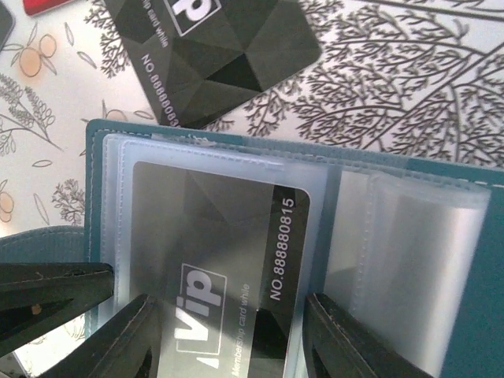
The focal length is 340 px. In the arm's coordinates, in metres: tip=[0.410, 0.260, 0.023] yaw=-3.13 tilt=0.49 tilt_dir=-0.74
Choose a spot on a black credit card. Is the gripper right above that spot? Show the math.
Black credit card: pixel (219, 224)
Going straight down, the gripper lands at: (235, 312)
Offset right in the picture ≈ -0.004 m
Offset up in the picture ≈ 0.025 m
Picture right, in the arm's axes = (cos(yaw), sin(yaw)) = (cos(-3.13), sin(-3.13)) = (-1.000, -0.012)
Picture up, in the arm's axes = (-sin(yaw), cos(yaw)) = (0.012, -1.000)
Move = offset right × picture right + offset up × picture up = -0.004 × (-1.000, -0.012) + 0.025 × (0.012, -1.000) = (0.004, -0.025) m
New position = tip + move = (0.410, 0.260) + (0.004, -0.025) = (0.414, 0.235) m
Distance to move = √(0.004² + (-0.025)²) = 0.025 m
Lined up (within 0.02 m)? 0.025 ≥ 0.02, so no
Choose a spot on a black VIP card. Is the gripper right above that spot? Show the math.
Black VIP card: pixel (214, 49)
Going straight down, the gripper lands at: (235, 312)
Offset right in the picture ≈ -0.009 m
Offset up in the picture ≈ 0.075 m
Picture right, in the arm's axes = (cos(yaw), sin(yaw)) = (cos(-3.13), sin(-3.13)) = (-1.000, -0.012)
Picture up, in the arm's axes = (-sin(yaw), cos(yaw)) = (0.012, -1.000)
Move = offset right × picture right + offset up × picture up = -0.009 × (-1.000, -0.012) + 0.075 × (0.012, -1.000) = (0.010, -0.075) m
New position = tip + move = (0.410, 0.260) + (0.010, -0.075) = (0.420, 0.185) m
Distance to move = √(0.010² + (-0.075)²) = 0.076 m
Lined up (within 0.02 m)? 0.076 ≥ 0.02, so no
